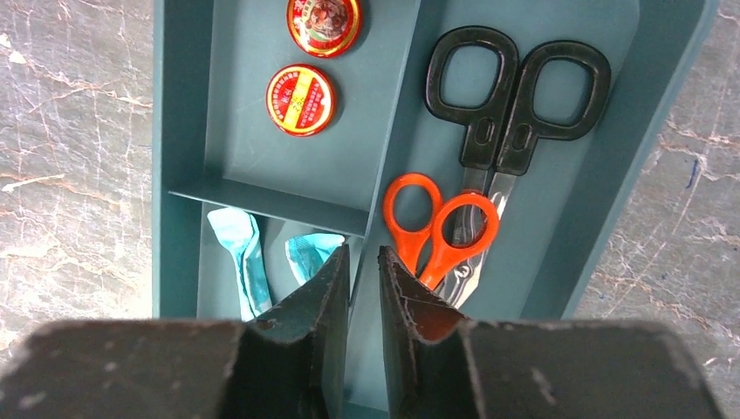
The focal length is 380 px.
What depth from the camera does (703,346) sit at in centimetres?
16.2

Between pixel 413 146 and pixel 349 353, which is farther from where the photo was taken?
pixel 349 353

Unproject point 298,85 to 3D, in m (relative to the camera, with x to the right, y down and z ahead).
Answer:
(-0.025, -0.045, 0.135)

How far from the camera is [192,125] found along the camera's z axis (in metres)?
0.141

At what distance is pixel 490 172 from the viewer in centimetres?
14.5

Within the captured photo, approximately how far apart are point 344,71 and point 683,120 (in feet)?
0.405

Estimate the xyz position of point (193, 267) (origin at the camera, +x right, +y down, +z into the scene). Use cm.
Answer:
(-7.8, 2.5, 16.7)

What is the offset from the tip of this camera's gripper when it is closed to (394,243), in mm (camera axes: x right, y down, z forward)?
(13, -3, 9)

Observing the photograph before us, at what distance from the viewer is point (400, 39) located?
0.134 metres

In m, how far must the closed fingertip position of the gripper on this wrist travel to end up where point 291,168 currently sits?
0.045

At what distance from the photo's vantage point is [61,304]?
0.193 metres

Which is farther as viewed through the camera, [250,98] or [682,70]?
[250,98]

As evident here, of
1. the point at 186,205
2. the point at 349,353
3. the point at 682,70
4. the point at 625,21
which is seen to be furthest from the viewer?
the point at 349,353

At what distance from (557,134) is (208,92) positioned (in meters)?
0.131

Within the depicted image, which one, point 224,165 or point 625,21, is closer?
point 625,21

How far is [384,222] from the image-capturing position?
155 millimetres

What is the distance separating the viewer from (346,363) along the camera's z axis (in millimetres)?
184

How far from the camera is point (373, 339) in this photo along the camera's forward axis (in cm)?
17.8

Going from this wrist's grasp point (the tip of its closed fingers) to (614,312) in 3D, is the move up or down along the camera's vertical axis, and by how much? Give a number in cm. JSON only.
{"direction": "down", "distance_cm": 2.7}

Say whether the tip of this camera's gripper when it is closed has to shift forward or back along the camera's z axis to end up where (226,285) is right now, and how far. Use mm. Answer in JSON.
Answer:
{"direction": "forward", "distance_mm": 24}

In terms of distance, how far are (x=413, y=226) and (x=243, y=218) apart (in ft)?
0.223

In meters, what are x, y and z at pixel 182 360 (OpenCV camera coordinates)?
(-0.016, 0.013, 0.032)

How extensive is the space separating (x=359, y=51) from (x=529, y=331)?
0.411 feet

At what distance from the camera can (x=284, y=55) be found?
14.0cm

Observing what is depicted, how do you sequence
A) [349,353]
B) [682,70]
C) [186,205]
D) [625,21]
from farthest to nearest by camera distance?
[349,353] > [186,205] > [625,21] > [682,70]

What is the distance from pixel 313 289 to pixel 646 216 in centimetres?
13.3
